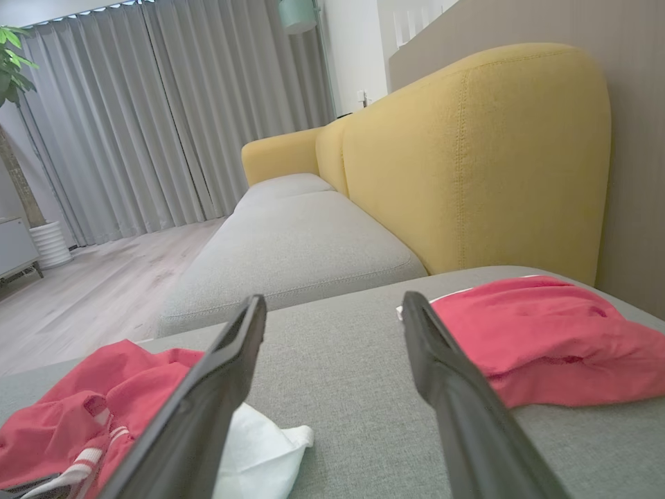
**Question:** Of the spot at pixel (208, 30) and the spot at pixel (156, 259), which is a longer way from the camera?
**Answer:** The spot at pixel (208, 30) is further away.

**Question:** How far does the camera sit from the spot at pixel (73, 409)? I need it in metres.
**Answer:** I'd estimate 0.19 m.

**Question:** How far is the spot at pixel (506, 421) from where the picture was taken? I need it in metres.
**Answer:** About 0.06 m from the camera.

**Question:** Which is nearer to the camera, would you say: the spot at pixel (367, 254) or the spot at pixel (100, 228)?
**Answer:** Looks like the spot at pixel (367, 254).

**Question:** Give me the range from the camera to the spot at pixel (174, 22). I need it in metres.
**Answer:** 3.19 m from the camera.

